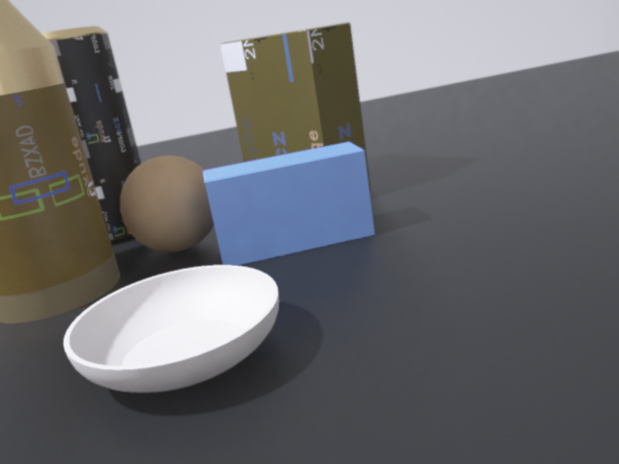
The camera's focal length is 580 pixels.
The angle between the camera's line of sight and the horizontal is 19°.
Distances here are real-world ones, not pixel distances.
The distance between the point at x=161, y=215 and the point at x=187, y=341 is 10.3 centimetres.
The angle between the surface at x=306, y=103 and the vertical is 0°.
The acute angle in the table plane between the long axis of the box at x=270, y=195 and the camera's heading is 81°.
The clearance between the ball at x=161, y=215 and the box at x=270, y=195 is 0.4 centimetres.
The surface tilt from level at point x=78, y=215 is 90°.
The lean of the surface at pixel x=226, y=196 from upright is 0°.
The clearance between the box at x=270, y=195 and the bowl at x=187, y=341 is 4.6 centimetres.
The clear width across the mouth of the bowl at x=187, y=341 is 7.7 centimetres.
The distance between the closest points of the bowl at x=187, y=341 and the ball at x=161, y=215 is 6.5 centimetres.
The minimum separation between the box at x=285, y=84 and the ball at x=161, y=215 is 5.9 centimetres.
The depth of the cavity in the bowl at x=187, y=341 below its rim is 1.8 centimetres.
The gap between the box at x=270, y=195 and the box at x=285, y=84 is 3.4 centimetres.
